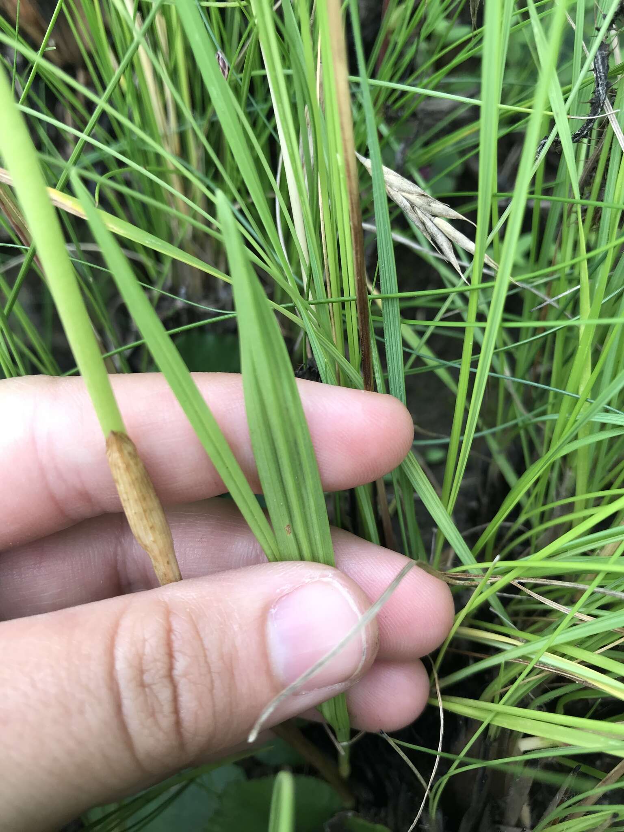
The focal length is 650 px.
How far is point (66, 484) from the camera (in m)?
0.120
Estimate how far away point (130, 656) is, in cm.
9.2
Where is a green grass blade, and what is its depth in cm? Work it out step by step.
Pixel: (178, 376)
Endpoints: (72, 176), (274, 559)
Span in pixels = √((274 - 72)² + (559 - 176)²) = 433 px
Real span ≈ 5.2 cm
Distance from the camera = focal length × real span / span in pixels = 650 × 5.2 / 433 = 7.8 cm
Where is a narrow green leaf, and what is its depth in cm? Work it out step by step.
Pixel: (279, 428)
Endpoints: (220, 191), (345, 740)
Span in pixels = √((345 - 220)² + (740 - 191)²) = 563 px
Real span ≈ 7.6 cm
Distance from the camera = focal length × real span / span in pixels = 650 × 7.6 / 563 = 8.8 cm
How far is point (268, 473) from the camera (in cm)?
9.0
